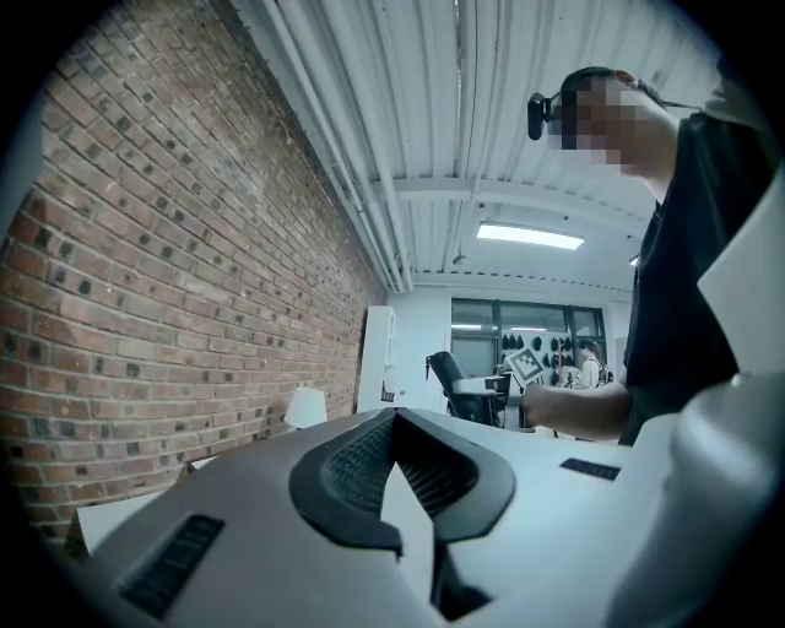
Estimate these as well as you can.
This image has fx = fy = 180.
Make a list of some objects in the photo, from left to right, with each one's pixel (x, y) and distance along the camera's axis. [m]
white table lamp: [307, 407], 0.792 m
white cabinet: [377, 389], 1.869 m
black office chair: [485, 410], 0.317 m
ceiling light: [487, 231], 1.629 m

